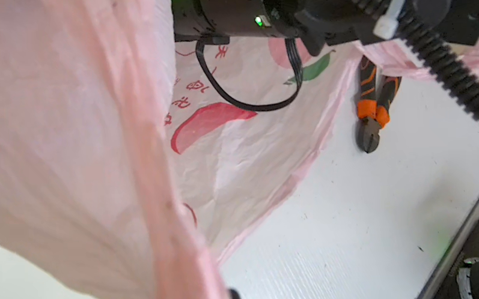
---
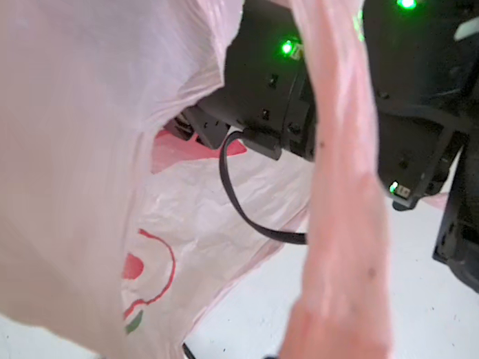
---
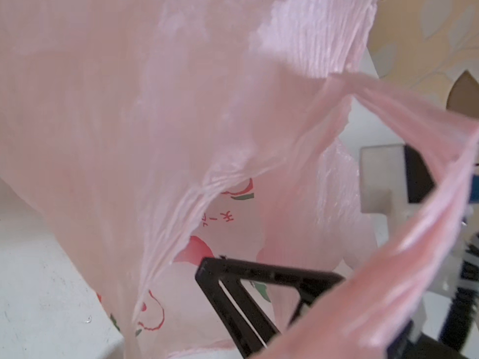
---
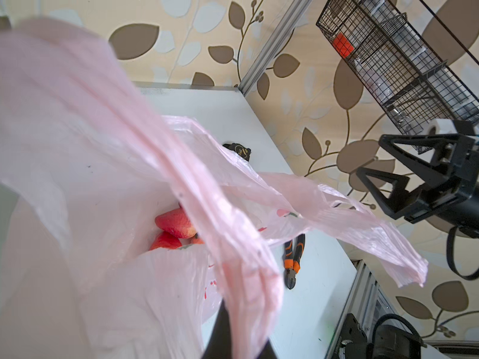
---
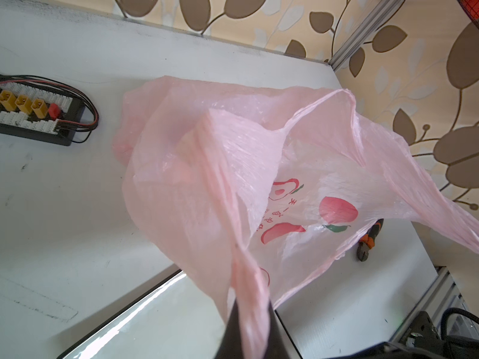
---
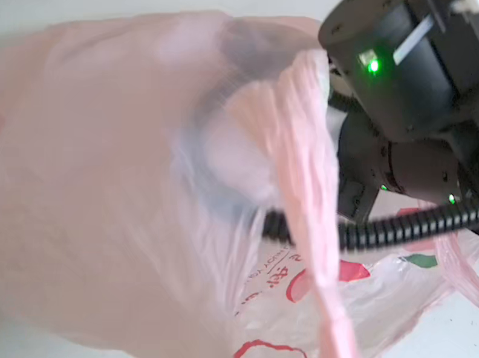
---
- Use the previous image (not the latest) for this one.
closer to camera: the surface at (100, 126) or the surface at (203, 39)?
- The surface at (100, 126) is nearer the lens.
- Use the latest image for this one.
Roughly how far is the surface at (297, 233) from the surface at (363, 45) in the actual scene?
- roughly 10.8 cm
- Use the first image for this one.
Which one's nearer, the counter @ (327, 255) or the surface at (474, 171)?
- Closer: the counter @ (327, 255)
